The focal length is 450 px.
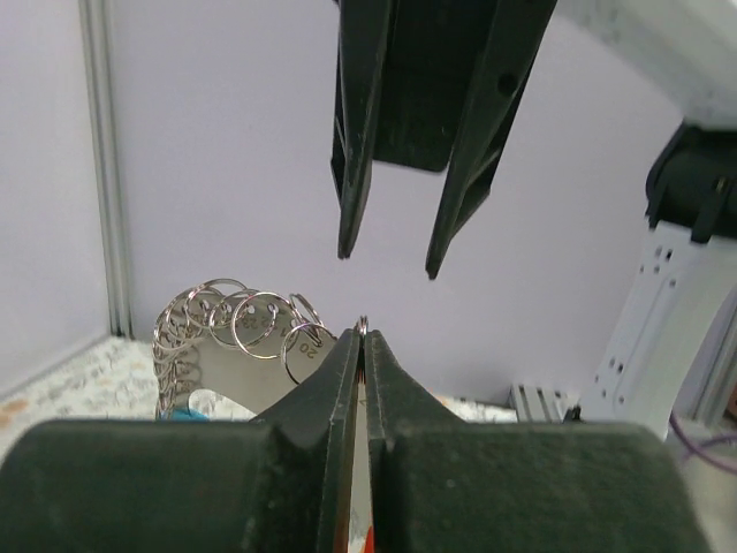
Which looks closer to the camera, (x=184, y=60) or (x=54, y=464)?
(x=54, y=464)

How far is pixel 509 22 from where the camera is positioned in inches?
6.55

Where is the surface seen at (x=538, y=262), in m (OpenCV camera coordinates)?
(0.262, -0.032, 0.701)

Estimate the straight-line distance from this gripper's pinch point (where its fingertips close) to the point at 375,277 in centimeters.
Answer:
60.6

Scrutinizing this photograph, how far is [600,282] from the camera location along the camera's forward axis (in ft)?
2.281

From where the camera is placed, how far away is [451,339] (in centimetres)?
76.6

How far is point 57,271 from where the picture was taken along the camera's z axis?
70.7 centimetres

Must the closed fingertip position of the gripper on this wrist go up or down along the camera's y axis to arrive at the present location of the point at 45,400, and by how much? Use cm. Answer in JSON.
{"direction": "down", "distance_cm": 14.5}

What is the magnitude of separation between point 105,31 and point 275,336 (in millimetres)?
782

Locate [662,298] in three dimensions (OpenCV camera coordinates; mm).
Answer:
(234, 13, 356)

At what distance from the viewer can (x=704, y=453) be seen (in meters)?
0.631

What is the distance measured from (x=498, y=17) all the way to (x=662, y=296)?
0.947ft

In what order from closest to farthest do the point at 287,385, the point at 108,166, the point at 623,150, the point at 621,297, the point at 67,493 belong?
the point at 67,493 < the point at 287,385 < the point at 623,150 < the point at 621,297 < the point at 108,166

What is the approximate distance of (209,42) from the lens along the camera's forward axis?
2.240 ft

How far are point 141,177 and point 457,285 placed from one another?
574 mm

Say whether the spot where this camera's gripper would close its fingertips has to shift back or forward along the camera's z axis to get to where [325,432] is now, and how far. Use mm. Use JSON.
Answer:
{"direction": "back", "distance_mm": 80}

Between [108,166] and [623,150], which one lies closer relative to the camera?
[623,150]

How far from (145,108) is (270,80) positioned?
0.733ft

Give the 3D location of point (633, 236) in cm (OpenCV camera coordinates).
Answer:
(39.4, -6.8, 66.6)

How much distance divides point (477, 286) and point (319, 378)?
65.5cm

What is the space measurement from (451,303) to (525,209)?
0.623 feet

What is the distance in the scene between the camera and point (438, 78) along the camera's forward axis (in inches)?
7.85

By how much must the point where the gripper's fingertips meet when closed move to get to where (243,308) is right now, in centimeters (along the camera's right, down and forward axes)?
(-4.2, -0.9, 1.1)

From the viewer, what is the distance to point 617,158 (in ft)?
2.086

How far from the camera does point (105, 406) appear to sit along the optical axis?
61.5 cm

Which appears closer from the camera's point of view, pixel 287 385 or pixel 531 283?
pixel 287 385

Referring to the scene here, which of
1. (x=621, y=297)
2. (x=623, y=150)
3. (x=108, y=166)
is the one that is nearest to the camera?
(x=623, y=150)
